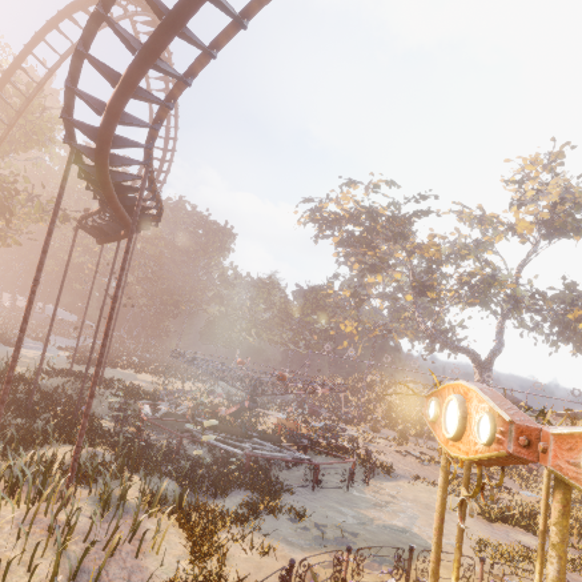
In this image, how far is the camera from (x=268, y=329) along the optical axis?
80.1 metres

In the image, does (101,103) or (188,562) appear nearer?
(101,103)

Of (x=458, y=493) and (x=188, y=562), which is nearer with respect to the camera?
(x=188, y=562)

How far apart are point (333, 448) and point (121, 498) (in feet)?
53.4

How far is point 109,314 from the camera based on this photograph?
11.2m

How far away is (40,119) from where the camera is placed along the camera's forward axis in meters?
25.7

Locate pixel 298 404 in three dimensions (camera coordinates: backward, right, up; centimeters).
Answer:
(-4818, 60, -1251)

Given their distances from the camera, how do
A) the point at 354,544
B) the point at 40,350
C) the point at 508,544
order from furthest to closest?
the point at 40,350, the point at 508,544, the point at 354,544

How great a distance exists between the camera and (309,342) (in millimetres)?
79695

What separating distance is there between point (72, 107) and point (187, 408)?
1953 cm

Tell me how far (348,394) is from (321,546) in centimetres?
4480

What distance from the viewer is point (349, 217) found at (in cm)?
4949

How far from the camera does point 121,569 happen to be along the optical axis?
894 cm

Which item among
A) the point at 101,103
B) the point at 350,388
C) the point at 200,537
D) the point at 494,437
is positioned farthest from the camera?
the point at 350,388

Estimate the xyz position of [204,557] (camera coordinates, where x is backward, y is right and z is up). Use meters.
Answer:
(-10.20, -2.12, -6.35)

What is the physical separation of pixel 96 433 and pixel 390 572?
537 inches

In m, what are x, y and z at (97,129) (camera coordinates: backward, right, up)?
(-10.01, -4.82, 4.01)

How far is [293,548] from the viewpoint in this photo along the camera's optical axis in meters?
12.1

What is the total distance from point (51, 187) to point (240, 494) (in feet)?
238

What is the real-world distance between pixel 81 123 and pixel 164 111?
6.78 ft

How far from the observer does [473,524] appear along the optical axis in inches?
711

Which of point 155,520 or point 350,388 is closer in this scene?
point 155,520

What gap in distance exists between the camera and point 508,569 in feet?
46.6
